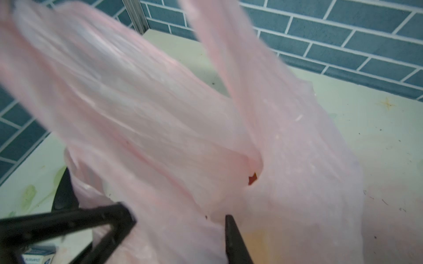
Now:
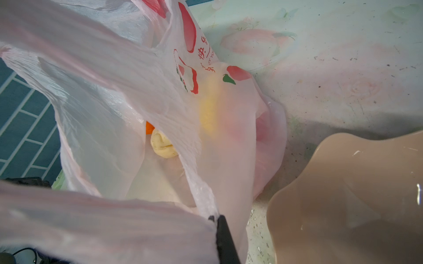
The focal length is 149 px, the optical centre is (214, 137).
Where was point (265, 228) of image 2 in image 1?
out of view
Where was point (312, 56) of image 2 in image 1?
[361, 187]
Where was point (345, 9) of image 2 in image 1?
[383, 139]
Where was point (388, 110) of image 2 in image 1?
out of view
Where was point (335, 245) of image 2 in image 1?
out of view
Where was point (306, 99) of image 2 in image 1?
[364, 253]
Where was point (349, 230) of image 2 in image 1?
out of view
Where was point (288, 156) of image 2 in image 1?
out of view
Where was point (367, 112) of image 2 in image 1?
out of view
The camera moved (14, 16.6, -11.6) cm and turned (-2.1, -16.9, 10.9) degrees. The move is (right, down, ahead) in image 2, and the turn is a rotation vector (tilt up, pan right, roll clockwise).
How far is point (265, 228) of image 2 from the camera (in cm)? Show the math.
Same point in image 1: out of view, so can't triangulate
Depth ≈ 21.6 cm
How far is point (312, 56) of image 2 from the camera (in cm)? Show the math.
Same point in image 1: (361, 187)
Lens distortion: small, but non-square pixels can throw off triangulation
Depth ≈ 29.0 cm
